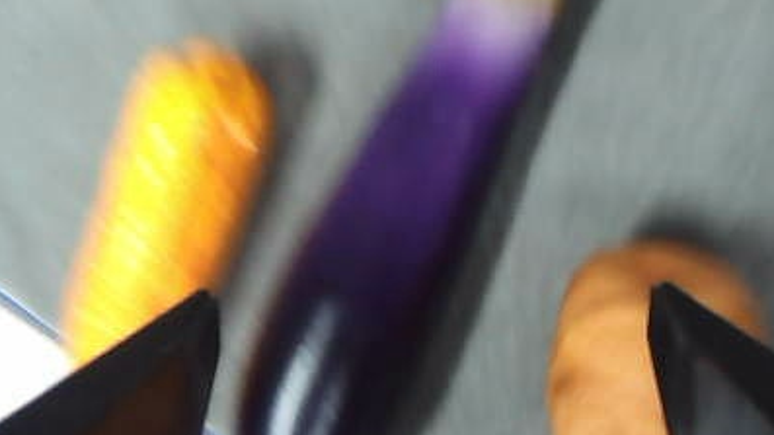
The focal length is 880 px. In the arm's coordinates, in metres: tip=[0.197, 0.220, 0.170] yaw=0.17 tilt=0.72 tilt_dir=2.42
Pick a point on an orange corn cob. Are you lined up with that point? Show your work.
Orange corn cob: at (186, 160)
Spot straight below the gripper: (635, 292)
Gap right in the picture ~ -0.145 m
Gap up in the picture ~ 0.037 m
Picture right, in the arm's axes = (cos(yaw), sin(yaw)) = (cos(0.17), sin(0.17)) = (0.986, 0.169)
Picture up, in the arm's axes = (-sin(yaw), cos(yaw)) = (-0.169, 0.986)
Move = gap right * picture right + gap up * picture up = -0.145 * (0.986, 0.169) + 0.037 * (-0.169, 0.986) = (-0.149, 0.012) m
New position = tip + move = (0.197, 0.220) + (-0.149, 0.012) = (0.048, 0.232) m
Length of the move = sqrt((-0.149)**2 + 0.012**2) = 0.149 m
Lined up (within 0.02 m)? 0.149 >= 0.02, so no
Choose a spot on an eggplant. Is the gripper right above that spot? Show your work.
Eggplant: at (371, 272)
Spot straight below the gripper: (635, 292)
Gap right in the picture ~ -0.073 m
Gap up in the picture ~ 0.003 m
Picture right, in the arm's axes = (cos(yaw), sin(yaw)) = (cos(0.17), sin(0.17)) = (0.986, 0.169)
Picture up, in the arm's axes = (-sin(yaw), cos(yaw)) = (-0.169, 0.986)
Move = gap right * picture right + gap up * picture up = -0.073 * (0.986, 0.169) + 0.003 * (-0.169, 0.986) = (-0.072, -0.009) m
New position = tip + move = (0.197, 0.220) + (-0.072, -0.009) = (0.125, 0.211) m
Length of the move = sqrt((-0.072)**2 + (-0.009)**2) = 0.073 m
Lined up (within 0.02 m)? 0.073 >= 0.02, so no
